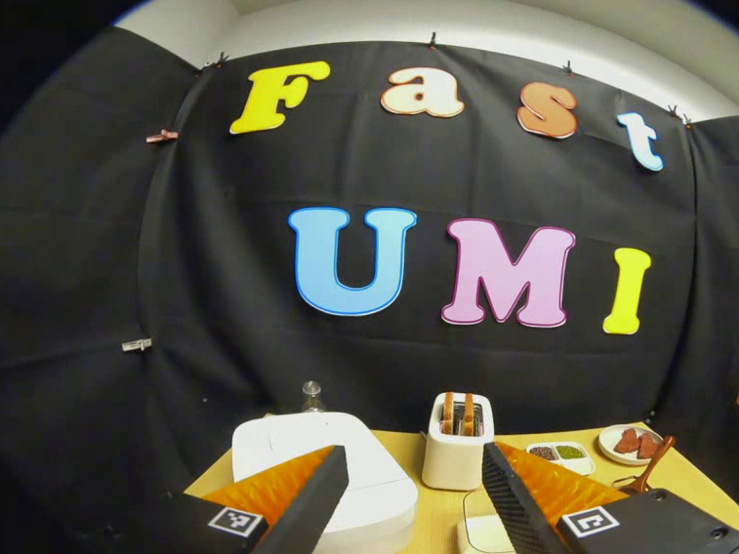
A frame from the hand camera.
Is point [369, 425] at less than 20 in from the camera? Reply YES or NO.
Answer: NO
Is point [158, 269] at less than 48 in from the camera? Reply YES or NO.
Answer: YES
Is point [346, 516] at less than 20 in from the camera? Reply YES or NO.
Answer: YES
